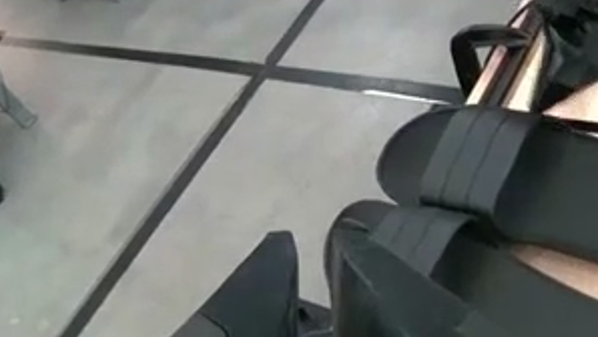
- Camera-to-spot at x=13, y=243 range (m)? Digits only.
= 2.52
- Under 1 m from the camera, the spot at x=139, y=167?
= no
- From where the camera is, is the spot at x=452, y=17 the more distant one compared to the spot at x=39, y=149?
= no
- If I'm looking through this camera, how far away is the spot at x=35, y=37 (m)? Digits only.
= 3.71
